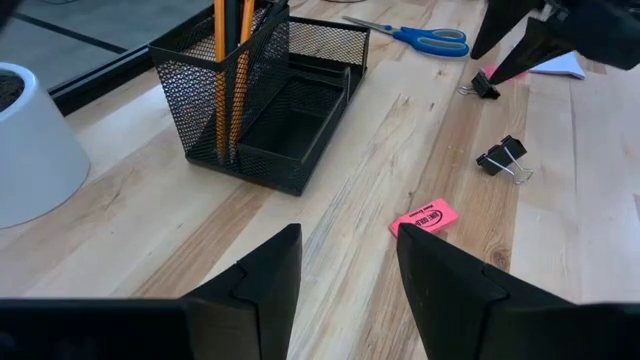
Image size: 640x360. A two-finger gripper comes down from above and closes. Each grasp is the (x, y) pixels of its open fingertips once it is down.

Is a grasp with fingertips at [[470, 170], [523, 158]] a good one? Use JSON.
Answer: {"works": true}

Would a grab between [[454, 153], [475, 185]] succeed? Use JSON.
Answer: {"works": false, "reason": "misses"}

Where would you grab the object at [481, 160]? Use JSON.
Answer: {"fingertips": [[485, 149], [510, 180]]}

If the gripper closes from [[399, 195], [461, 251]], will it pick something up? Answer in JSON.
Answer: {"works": true}

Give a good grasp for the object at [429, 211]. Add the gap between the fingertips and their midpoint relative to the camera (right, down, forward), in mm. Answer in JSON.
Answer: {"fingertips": [[411, 200], [450, 243]], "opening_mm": 44, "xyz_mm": [80, 28, 240]}

